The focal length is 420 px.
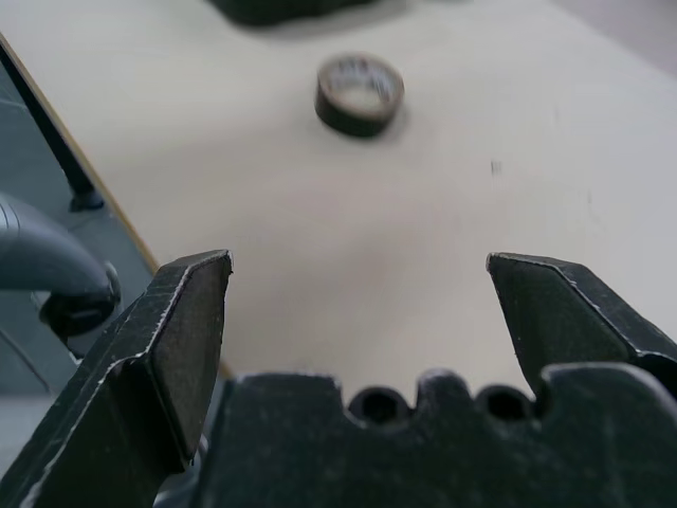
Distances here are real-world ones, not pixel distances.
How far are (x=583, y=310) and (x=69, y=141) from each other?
0.724 feet

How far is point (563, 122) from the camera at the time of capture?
0.842 feet

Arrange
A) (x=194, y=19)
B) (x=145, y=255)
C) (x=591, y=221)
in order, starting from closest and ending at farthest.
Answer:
(x=145, y=255) → (x=591, y=221) → (x=194, y=19)

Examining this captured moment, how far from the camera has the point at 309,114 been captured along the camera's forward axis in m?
0.229

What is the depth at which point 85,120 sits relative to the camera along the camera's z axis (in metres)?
0.205

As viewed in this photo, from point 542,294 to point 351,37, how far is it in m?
0.245

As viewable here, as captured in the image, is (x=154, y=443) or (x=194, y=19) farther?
(x=194, y=19)

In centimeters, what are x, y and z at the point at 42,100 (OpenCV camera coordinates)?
(-14.7, -7.6, 20.8)

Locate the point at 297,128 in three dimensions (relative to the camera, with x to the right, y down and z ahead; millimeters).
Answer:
(-19, -65, 222)

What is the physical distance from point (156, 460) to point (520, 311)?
0.074m

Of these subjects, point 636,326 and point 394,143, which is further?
point 394,143

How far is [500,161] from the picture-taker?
0.230 meters

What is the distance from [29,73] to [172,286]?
0.724 feet

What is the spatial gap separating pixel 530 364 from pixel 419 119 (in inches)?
7.24

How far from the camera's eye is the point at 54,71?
22.0 centimetres

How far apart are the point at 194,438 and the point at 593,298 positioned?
70mm

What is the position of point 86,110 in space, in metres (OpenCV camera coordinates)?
(-0.125, -0.071, 0.209)

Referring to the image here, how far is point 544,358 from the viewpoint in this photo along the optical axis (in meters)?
0.078

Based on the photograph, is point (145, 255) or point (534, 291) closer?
point (534, 291)

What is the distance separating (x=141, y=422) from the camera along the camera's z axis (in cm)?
6.0

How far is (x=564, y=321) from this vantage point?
0.072 m

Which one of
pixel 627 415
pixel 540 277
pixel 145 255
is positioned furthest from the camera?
pixel 145 255

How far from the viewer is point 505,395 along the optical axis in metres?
0.055
